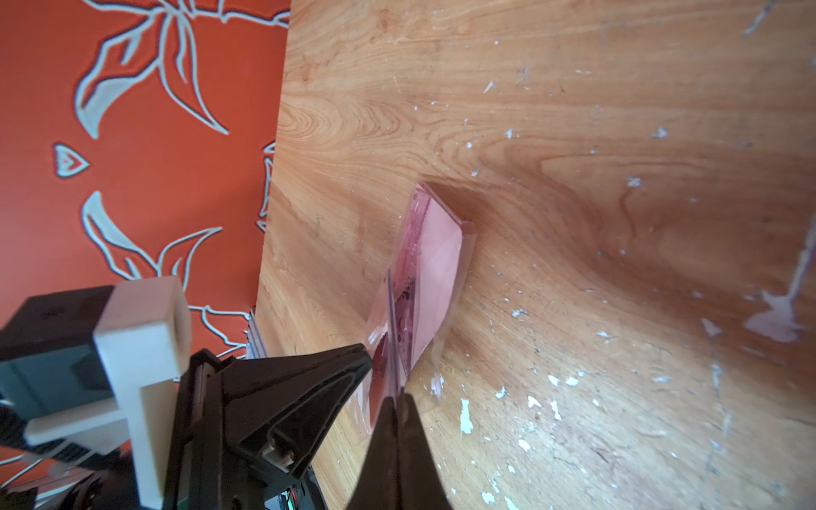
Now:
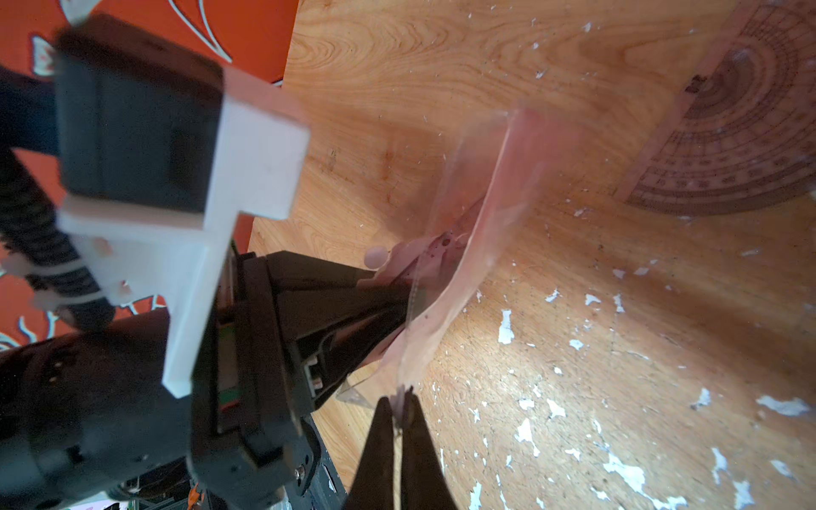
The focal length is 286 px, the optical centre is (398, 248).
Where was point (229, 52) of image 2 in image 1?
[225, 125]
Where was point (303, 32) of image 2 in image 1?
[288, 102]
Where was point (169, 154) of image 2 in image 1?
moved
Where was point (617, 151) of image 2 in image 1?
[542, 258]
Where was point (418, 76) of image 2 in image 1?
[379, 158]
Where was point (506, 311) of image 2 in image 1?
[465, 401]
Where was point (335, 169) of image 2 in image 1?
[320, 236]
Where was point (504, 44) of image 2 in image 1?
[444, 139]
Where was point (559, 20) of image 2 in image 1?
[486, 123]
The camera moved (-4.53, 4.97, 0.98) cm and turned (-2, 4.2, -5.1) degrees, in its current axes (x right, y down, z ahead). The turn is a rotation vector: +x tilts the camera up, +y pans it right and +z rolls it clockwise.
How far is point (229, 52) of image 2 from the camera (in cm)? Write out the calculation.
Same point in image 1: (225, 125)
Lens distortion: small, but non-square pixels can throw off triangulation
Depth ≈ 45.3 cm
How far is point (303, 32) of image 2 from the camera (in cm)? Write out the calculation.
Same point in image 1: (288, 102)
Lens distortion: small, but non-square pixels can throw off triangulation
Depth ≈ 42.1 cm
